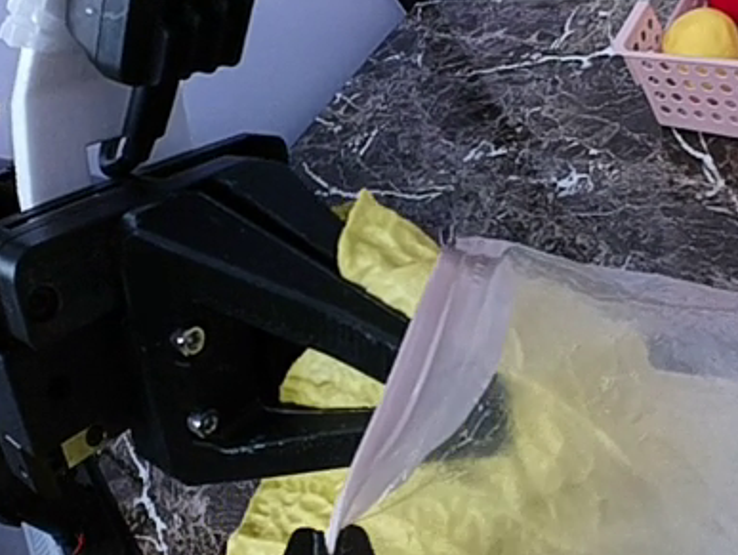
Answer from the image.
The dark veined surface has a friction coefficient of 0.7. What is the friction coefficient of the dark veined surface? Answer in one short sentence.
The dark veined surface has a friction coefficient of 0.7.
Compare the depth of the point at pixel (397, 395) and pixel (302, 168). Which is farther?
pixel (302, 168)
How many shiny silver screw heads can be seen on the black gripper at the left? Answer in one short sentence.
Two shiny silver screw heads can be seen on the gripper.
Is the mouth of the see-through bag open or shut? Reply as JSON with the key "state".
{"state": "open"}
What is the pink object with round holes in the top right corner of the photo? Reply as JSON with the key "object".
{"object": "basket"}
